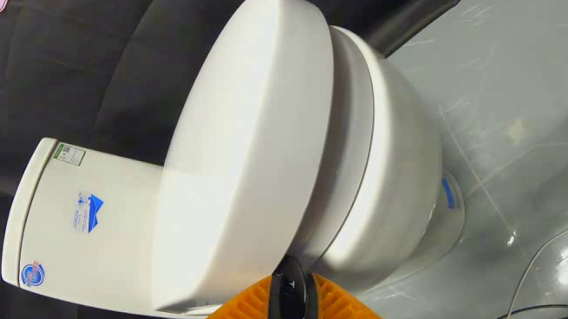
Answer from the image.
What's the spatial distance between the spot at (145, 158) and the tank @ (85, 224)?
61.8 cm.
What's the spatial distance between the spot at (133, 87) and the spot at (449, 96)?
89.3 cm.
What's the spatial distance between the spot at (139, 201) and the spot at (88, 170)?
14.1 cm.
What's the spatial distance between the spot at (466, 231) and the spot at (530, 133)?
26.4 cm.
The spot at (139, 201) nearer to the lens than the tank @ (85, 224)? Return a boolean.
False
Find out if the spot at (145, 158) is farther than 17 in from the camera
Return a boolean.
True
